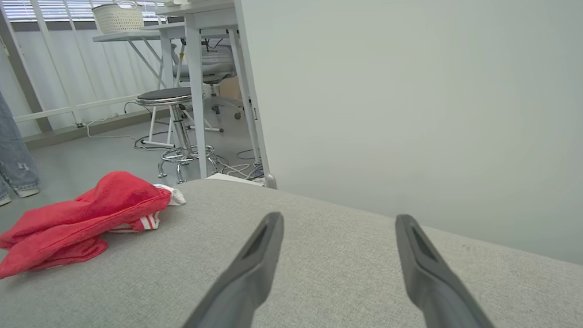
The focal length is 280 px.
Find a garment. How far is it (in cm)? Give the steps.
Position in the image: (79, 219)
Edges: (68, 201), (94, 257)
Span in pixels = √((94 - 68)² + (257 - 201)²) = 62 px
Physical span ≈ 8.8 cm
Distance = focal length · physical span / span in pixels = 280 · 8.8 / 62 = 39.7 cm
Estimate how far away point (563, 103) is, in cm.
44.4
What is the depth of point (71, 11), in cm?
227.4
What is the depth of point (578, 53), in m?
0.407
